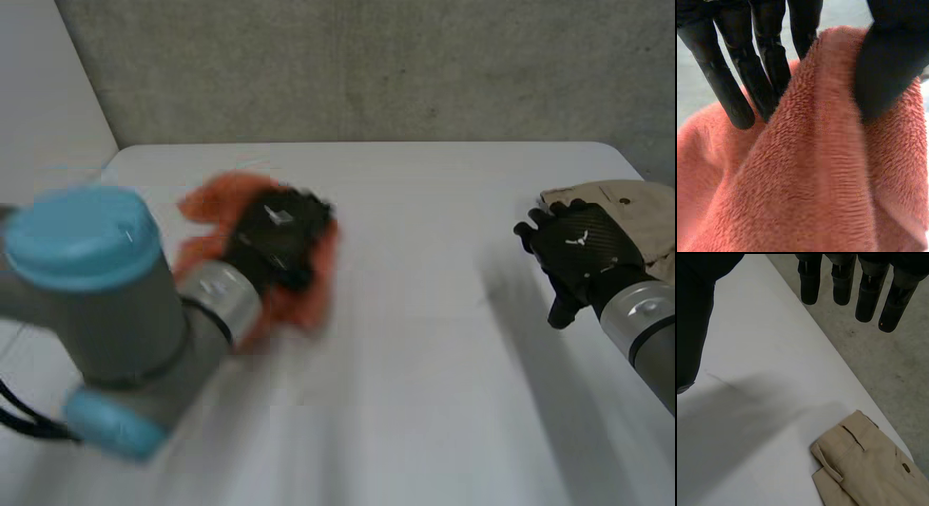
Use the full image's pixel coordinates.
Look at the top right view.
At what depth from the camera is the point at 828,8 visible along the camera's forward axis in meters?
0.853

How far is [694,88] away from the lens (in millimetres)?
592

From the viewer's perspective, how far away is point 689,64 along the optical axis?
58.4 cm

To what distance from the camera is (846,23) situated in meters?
0.907

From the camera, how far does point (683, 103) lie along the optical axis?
57.6cm

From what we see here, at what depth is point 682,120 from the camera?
576mm

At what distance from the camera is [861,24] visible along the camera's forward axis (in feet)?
3.145

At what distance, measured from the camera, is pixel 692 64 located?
1.935ft
